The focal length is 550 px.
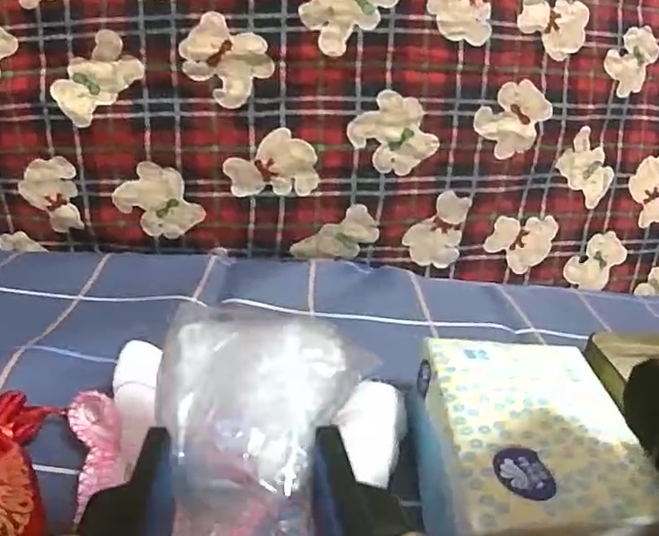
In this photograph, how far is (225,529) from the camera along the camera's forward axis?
105 mm

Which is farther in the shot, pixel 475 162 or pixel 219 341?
pixel 475 162

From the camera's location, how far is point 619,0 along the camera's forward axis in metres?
0.414

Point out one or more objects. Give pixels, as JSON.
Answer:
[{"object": "clear plastic bag", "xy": [250, 410]}]

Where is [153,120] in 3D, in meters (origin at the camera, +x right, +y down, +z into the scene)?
(-0.135, -0.118, 0.406)

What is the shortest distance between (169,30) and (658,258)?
1.752 ft

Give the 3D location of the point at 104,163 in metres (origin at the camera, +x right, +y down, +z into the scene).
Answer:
(-0.181, -0.088, 0.416)

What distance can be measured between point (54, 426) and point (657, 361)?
253mm

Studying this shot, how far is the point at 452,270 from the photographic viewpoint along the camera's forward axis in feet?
1.689

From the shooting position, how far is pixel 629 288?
0.543 meters

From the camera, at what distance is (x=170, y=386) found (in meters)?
0.122

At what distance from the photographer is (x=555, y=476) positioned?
0.578ft

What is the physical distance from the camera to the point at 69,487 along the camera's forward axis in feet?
0.662

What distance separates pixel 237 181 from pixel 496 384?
0.283 metres

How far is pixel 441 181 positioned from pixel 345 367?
35.9cm

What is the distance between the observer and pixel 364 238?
48.4cm

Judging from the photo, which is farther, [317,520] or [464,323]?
[464,323]

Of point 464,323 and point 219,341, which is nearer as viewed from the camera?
point 219,341
